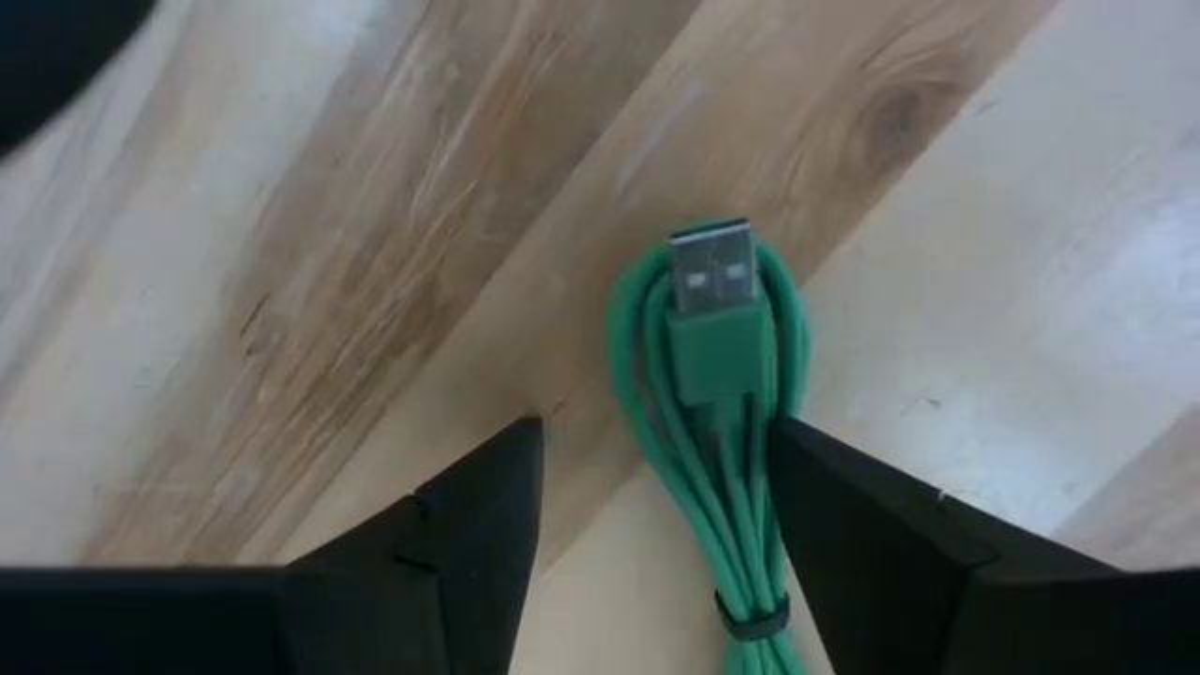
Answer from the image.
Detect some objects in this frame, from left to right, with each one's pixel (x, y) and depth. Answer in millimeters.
green usb cable: [707, 336], 94 mm
black object: [762, 627], 112 mm

